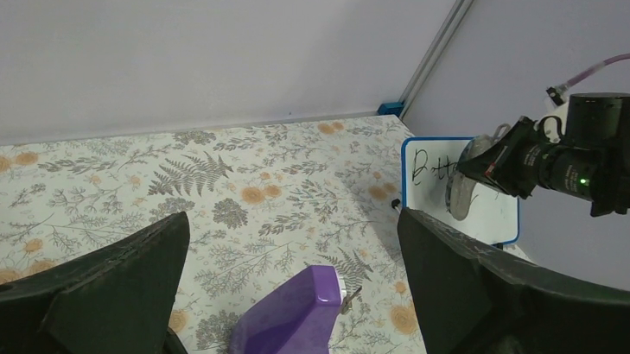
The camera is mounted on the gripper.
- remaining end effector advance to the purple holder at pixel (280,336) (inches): 1
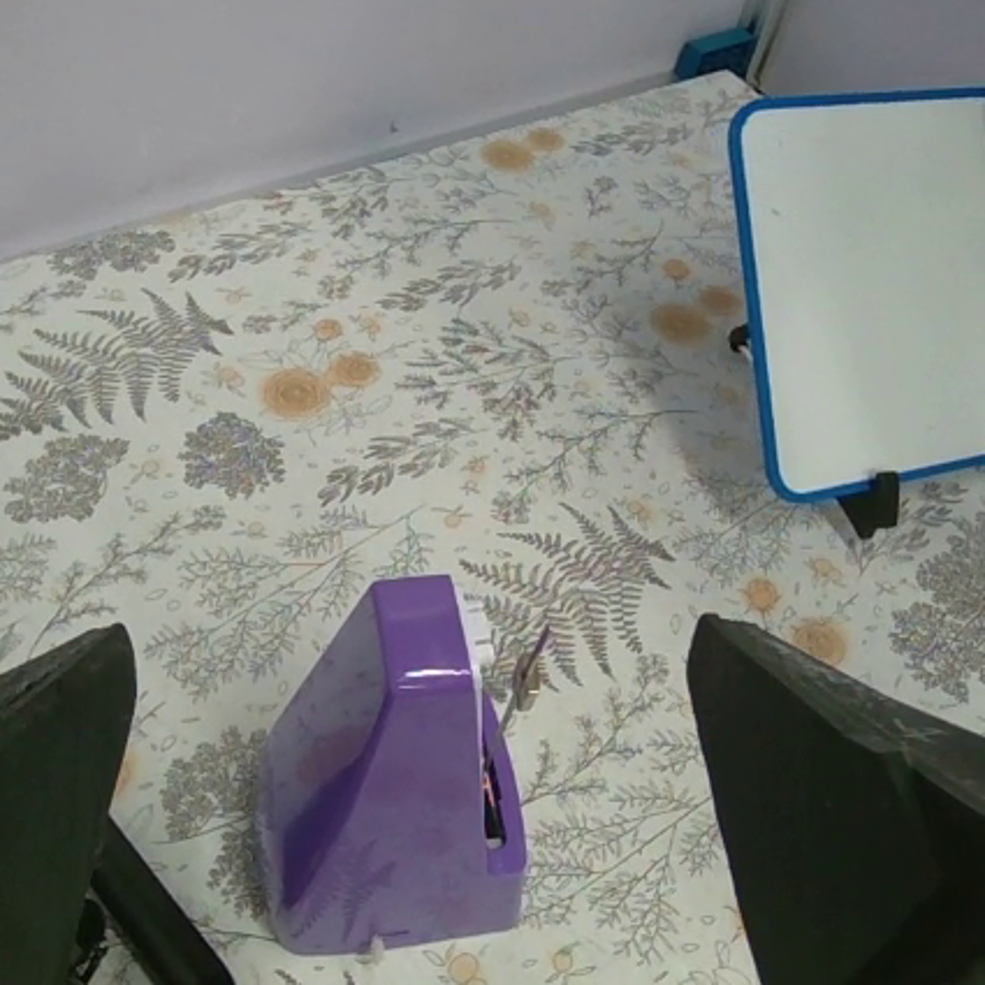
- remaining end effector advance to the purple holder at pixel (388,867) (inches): 2
